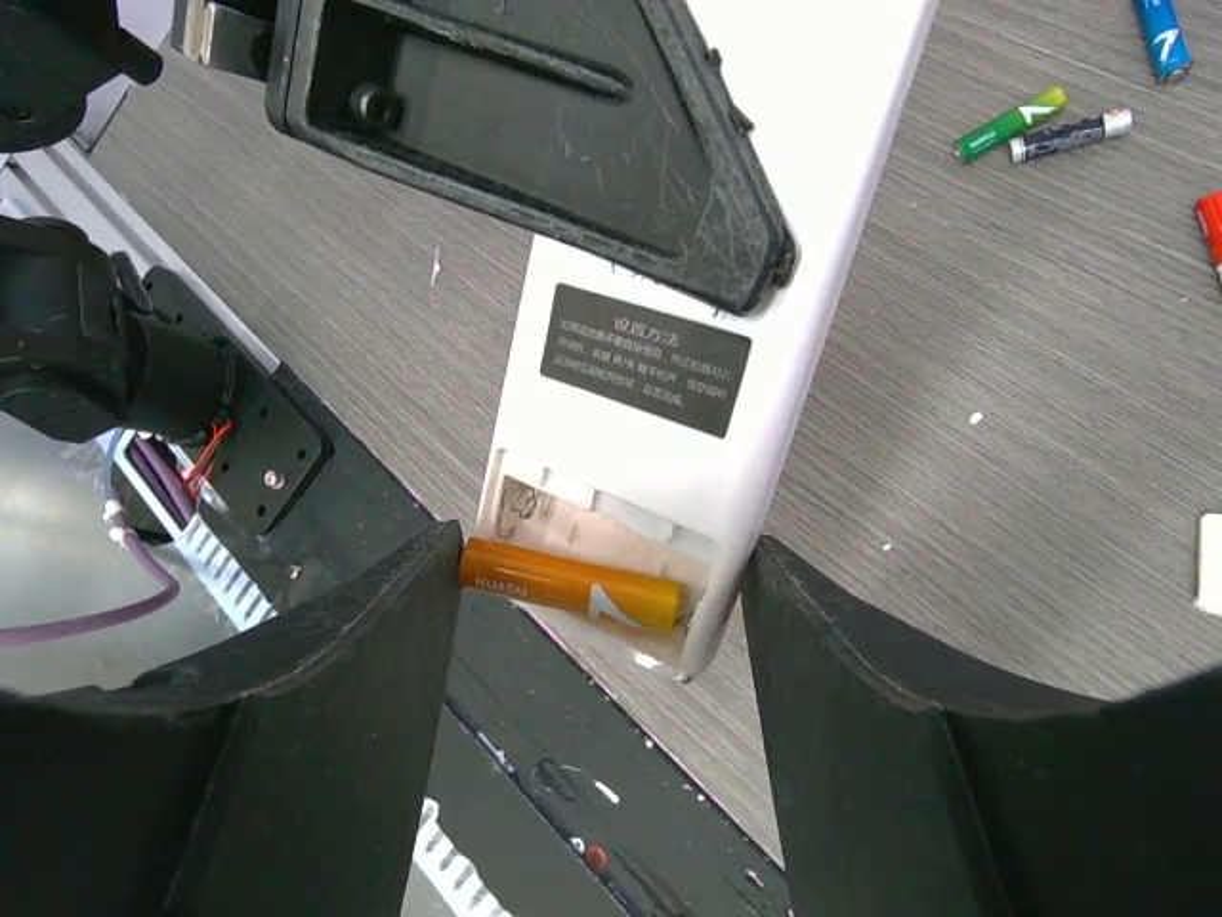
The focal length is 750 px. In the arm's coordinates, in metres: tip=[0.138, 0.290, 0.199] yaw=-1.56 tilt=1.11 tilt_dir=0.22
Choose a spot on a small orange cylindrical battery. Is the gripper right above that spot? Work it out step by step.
Small orange cylindrical battery: at (524, 574)
Going straight down, the gripper lands at: (600, 548)
Gap right in the image ≈ -0.010 m
Gap up in the image ≈ -0.005 m
Image right, in the arm's axes = (cos(yaw), sin(yaw)) = (cos(-1.56), sin(-1.56)) = (0.011, -1.000)
Image up, in the arm's axes = (-sin(yaw), cos(yaw)) = (1.000, 0.011)
Move = gap right * image right + gap up * image up = -0.010 * (0.011, -1.000) + (-0.005) * (1.000, 0.011) = (-0.005, 0.010) m
Goal = tip + move = (0.138, 0.290) + (-0.005, 0.010) = (0.133, 0.300) m
Distance to move = sqrt((-0.005)^2 + 0.010^2) = 0.011 m
Lined up (within 0.02 m)? 0.011 < 0.02, so yes
